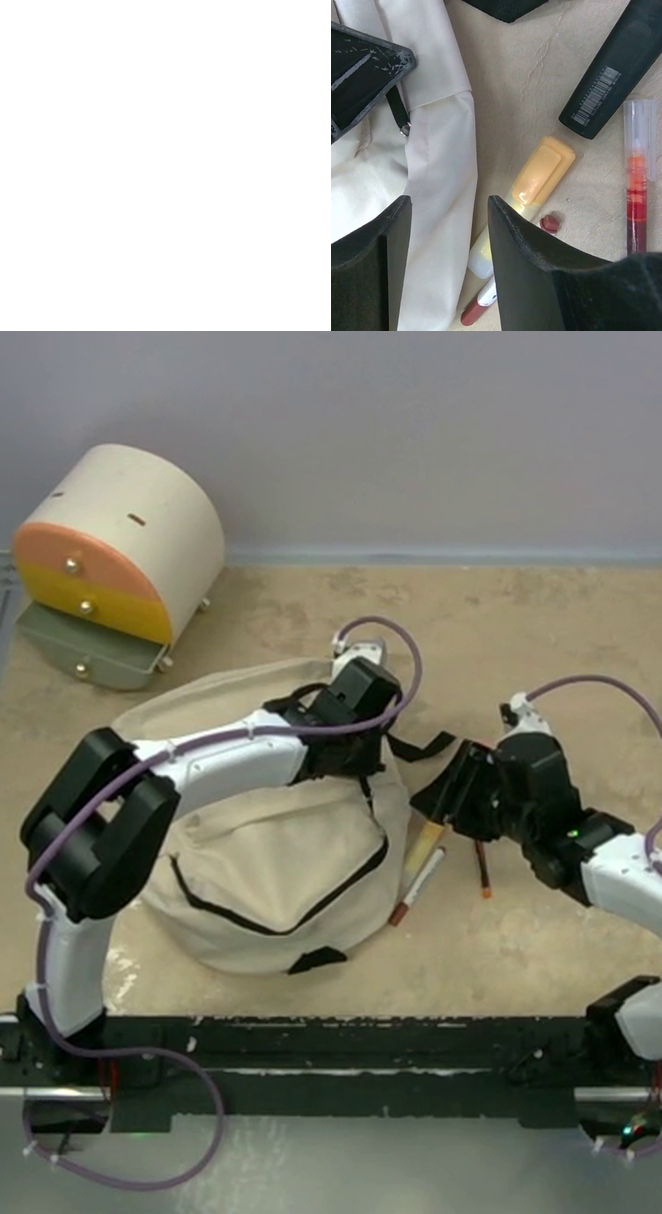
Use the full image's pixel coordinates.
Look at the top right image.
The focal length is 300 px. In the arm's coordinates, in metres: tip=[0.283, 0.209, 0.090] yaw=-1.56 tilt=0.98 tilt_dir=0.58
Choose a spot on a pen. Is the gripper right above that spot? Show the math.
Pen: at (637, 187)
Going straight down, the gripper lands at: (511, 183)
Error right in the picture ≈ 0.072 m
Error up in the picture ≈ 0.004 m
Picture right, in the arm's axes = (cos(yaw), sin(yaw)) = (cos(-1.56), sin(-1.56)) = (0.011, -1.000)
Picture up, in the arm's axes = (-sin(yaw), cos(yaw)) = (1.000, 0.011)
Move = error right × picture right + error up × picture up = 0.072 × (0.011, -1.000) + 0.004 × (1.000, 0.011) = (0.005, -0.072) m
Goal = tip + move = (0.283, 0.209) + (0.005, -0.072) = (0.288, 0.137) m
Length of the move = √(0.005² + (-0.072)²) = 0.072 m
Lined up (within 0.02 m)? 0.072 ≥ 0.02, so no
